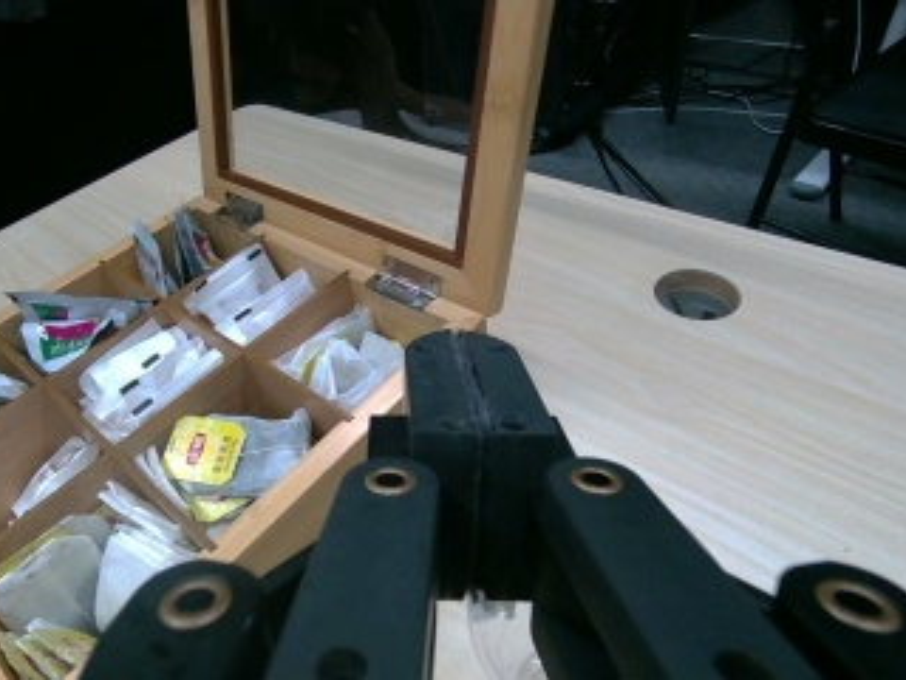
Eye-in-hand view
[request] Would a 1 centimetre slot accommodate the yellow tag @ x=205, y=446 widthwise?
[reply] no
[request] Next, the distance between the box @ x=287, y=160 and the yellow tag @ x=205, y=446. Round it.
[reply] about 17 centimetres
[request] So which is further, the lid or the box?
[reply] the box
